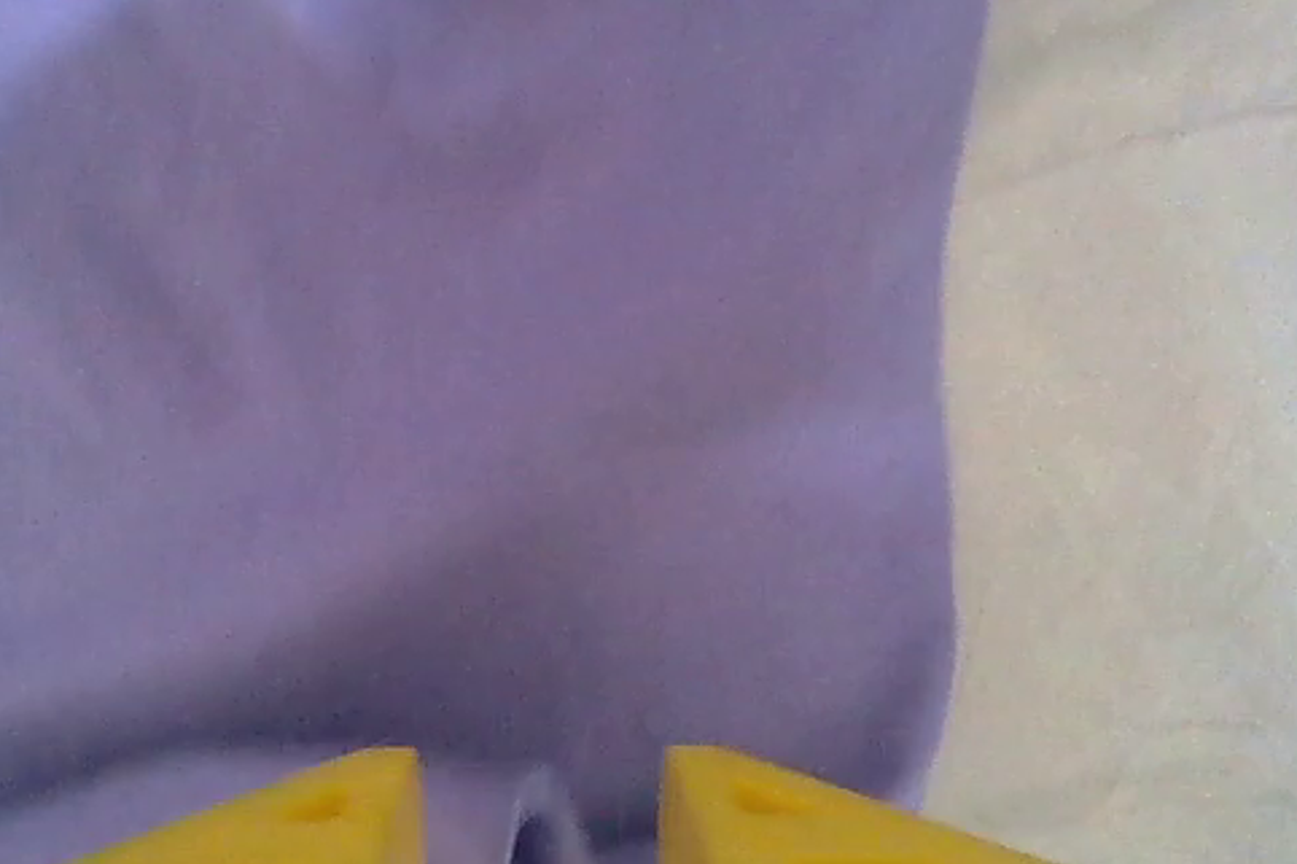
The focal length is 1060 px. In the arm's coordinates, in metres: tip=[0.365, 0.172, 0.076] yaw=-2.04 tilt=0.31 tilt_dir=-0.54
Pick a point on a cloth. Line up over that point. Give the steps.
Cloth: pixel (310, 232)
Spot straight below the gripper: (527, 588)
Offset right in the picture: about -0.028 m
Offset up in the picture: about 0.051 m
Picture right, in the arm's axes = (cos(yaw), sin(yaw)) = (cos(-2.04), sin(-2.04)) = (-0.452, -0.892)
Picture up, in the arm's axes = (-sin(yaw), cos(yaw)) = (0.892, -0.452)
Move = offset right * picture right + offset up * picture up = -0.028 * (-0.452, -0.892) + 0.051 * (0.892, -0.452) = (0.058, 0.002) m
Goal = tip + move = (0.365, 0.172) + (0.058, 0.002) = (0.423, 0.174) m
Length of the move = sqrt(0.058^2 + 0.002^2) = 0.058 m
Lined up to begin with (within 0.02 m)? 0.058 >= 0.02, so no
